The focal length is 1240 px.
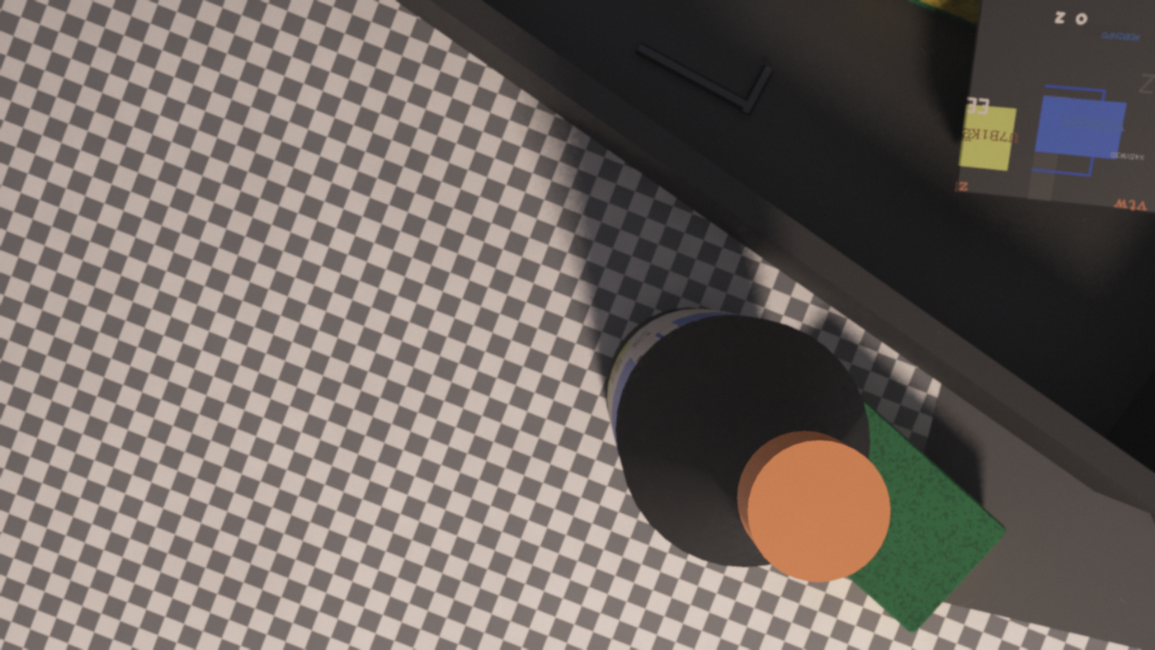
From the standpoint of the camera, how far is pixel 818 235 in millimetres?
557

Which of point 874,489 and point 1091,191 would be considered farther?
point 1091,191

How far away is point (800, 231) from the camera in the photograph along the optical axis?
0.485 metres

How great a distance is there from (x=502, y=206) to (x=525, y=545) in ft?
0.505

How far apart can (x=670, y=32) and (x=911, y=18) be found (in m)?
0.107

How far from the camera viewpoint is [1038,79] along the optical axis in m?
0.488

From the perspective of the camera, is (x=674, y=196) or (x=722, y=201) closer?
(x=722, y=201)

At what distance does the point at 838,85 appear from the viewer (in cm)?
55.5

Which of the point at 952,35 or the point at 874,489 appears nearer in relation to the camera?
the point at 874,489

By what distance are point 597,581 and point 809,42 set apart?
0.261 m

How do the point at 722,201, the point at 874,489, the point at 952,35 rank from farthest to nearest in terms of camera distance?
the point at 952,35
the point at 722,201
the point at 874,489

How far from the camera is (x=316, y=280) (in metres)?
0.561

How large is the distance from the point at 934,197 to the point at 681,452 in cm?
26.9

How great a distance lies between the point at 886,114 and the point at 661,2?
112mm

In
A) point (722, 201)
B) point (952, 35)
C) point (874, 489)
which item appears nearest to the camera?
point (874, 489)

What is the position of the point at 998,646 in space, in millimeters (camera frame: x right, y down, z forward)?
(192, 146, 566)

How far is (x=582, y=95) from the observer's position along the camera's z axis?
483 millimetres

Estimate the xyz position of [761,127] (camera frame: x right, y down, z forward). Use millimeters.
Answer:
(82, -88, 555)

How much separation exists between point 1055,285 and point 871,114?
113 millimetres

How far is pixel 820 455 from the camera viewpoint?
0.261m

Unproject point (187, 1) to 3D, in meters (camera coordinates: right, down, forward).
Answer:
(-0.175, -0.145, 0.557)

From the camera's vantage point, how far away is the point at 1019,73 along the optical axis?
1.606ft

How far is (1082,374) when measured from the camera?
0.559 meters
